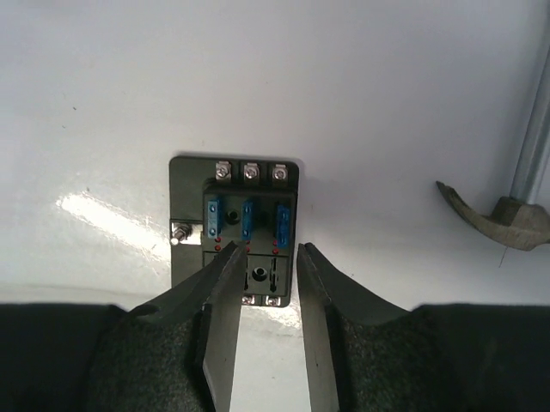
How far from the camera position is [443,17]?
163mm

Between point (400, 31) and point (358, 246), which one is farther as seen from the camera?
point (358, 246)

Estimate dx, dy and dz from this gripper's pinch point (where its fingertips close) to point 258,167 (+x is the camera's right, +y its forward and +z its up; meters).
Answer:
(-0.004, 0.027, 0.039)

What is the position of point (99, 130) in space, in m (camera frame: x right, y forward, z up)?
(-0.097, 0.183, 0.042)

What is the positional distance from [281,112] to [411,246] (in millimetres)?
104

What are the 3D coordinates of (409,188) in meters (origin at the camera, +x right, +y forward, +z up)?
(0.072, 0.183, 0.011)

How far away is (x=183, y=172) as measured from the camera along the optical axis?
182mm

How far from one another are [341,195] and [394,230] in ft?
0.120

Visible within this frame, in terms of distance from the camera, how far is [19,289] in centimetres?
20.8

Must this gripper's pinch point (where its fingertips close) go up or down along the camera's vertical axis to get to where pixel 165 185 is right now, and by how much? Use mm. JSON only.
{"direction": "up", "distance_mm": 30}

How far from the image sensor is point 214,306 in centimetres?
7.7

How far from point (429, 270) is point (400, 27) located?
0.430ft

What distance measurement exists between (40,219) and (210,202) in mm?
113

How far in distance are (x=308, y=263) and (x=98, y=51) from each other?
0.156 metres

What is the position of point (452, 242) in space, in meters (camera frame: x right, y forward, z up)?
(0.098, 0.189, -0.019)

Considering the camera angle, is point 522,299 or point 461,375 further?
point 522,299

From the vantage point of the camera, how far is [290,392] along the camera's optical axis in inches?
8.52

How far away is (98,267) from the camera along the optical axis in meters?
0.202

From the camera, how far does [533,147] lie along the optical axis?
0.165m

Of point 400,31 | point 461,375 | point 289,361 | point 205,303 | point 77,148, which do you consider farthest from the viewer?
point 289,361

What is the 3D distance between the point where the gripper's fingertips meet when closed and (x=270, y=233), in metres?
0.023

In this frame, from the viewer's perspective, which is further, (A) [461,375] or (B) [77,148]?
(B) [77,148]

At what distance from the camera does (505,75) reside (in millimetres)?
168

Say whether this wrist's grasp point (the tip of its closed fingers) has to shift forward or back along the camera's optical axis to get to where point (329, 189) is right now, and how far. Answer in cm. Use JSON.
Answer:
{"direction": "forward", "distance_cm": 3.6}

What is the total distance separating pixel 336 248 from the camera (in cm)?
19.3

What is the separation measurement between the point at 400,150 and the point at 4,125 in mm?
217

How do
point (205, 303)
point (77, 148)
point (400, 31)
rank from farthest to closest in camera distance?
point (77, 148) > point (400, 31) > point (205, 303)
